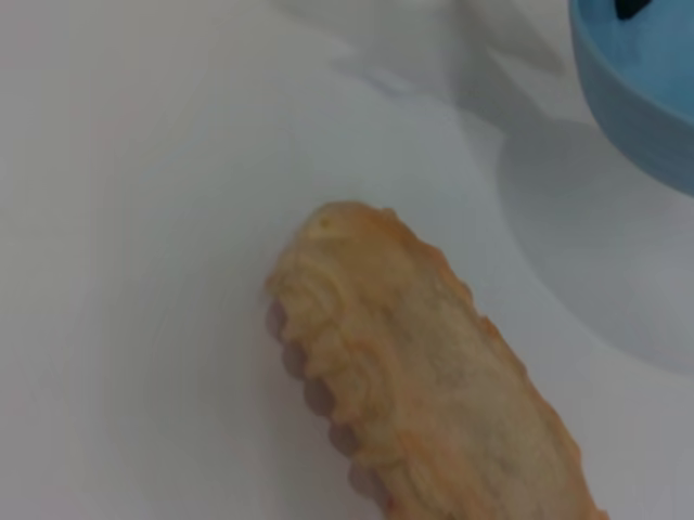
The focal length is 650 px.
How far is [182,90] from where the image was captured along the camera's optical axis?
0.26 m

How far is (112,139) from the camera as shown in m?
0.24

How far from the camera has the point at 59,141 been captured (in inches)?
9.05

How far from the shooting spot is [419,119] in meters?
0.31

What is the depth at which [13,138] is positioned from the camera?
0.733 feet

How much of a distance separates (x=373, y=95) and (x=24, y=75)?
14.2 centimetres

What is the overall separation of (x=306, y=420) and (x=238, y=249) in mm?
66

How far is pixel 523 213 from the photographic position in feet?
0.99

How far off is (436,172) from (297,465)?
0.468 feet

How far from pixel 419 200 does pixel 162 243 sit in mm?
109

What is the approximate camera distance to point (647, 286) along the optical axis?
313 mm

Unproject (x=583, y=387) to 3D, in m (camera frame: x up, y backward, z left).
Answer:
(-0.051, -0.267, -0.093)

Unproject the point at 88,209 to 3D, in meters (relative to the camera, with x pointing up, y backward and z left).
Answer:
(0.018, -0.224, 0.090)

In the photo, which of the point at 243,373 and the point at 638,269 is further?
the point at 638,269

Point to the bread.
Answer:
(434, 401)

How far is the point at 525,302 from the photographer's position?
0.906 ft
